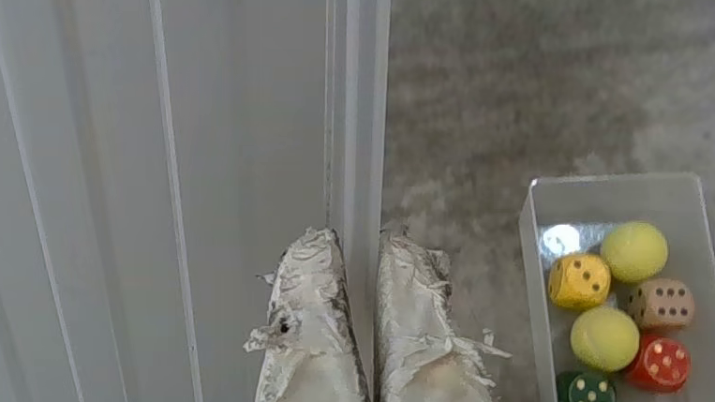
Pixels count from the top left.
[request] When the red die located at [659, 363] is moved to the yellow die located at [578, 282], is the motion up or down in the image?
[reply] up
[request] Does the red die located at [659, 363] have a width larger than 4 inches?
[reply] nope
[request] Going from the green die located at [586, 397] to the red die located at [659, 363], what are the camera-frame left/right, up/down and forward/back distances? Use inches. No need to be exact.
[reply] 3 right, 1 up and 0 forward
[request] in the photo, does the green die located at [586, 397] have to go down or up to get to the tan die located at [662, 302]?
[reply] up
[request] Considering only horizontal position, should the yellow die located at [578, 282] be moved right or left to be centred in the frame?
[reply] left
